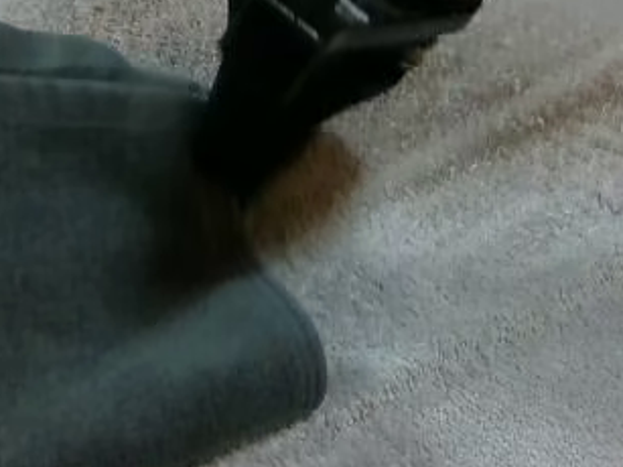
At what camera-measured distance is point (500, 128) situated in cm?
46.2

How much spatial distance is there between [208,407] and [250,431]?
14 millimetres

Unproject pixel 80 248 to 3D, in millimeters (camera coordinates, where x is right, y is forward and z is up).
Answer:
(-69, 383, -5)

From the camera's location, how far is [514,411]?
15.10 inches

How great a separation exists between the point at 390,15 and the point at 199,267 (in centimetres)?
11.7

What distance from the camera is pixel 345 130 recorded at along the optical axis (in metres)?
0.449

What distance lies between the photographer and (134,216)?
39.1 centimetres

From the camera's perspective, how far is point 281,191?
427mm

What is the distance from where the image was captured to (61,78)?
16.06 inches

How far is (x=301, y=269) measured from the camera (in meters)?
0.407

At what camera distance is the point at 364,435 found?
0.370 m

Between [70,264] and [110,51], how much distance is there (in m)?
0.084

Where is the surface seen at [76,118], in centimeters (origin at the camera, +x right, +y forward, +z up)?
(-7.2, 39.9, 3.5)

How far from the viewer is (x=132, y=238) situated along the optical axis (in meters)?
0.388

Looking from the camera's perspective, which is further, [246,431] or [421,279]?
[421,279]

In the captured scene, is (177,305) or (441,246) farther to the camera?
(441,246)

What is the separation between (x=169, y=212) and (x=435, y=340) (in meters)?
0.093

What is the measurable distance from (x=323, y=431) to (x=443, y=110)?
0.149 meters

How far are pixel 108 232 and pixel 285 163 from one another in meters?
0.075

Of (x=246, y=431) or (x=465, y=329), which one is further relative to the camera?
(x=465, y=329)

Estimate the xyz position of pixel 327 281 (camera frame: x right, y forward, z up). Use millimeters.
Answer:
(5, 405, -16)
